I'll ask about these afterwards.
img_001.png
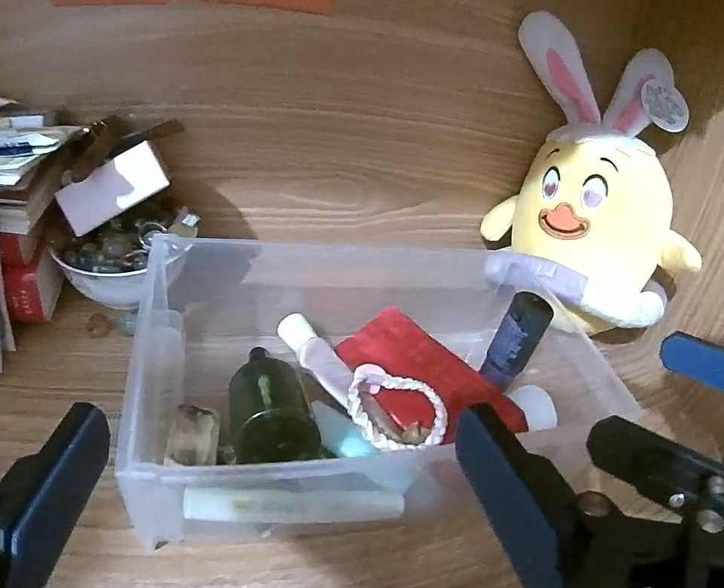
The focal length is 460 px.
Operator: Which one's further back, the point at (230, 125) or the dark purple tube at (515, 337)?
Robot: the point at (230, 125)
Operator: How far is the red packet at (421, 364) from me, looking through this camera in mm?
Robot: about 285 mm
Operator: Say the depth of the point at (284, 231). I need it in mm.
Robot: about 399 mm
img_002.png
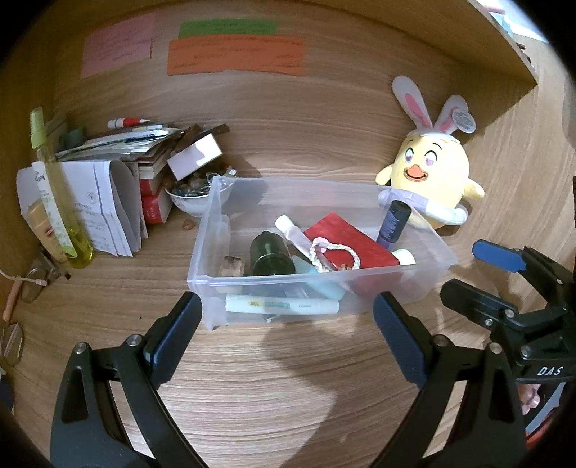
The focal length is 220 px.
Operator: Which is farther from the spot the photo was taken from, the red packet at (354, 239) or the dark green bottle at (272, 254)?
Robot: the red packet
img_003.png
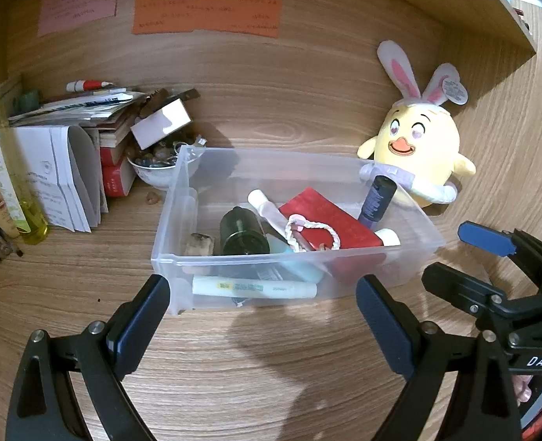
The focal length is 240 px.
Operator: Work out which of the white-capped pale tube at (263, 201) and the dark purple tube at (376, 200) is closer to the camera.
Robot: the dark purple tube
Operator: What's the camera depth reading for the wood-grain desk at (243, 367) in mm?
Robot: about 161 mm
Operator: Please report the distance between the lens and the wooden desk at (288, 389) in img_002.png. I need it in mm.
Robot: about 150 mm
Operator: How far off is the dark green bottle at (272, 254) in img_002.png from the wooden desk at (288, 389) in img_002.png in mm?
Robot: about 123 mm
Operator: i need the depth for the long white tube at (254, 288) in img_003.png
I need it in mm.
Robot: about 179 mm
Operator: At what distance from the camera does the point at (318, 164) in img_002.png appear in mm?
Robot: about 388 mm
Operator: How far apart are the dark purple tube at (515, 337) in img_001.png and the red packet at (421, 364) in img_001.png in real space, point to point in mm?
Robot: about 64 mm
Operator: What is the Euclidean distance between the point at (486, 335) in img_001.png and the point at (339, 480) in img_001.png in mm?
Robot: about 233 mm
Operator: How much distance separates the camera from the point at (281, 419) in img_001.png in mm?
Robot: about 203 mm
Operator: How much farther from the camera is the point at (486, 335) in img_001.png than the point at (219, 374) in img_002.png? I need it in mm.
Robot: 217 mm
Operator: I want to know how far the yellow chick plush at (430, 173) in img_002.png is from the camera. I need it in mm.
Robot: about 287 mm
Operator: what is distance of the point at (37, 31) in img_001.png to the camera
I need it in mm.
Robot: about 231 mm
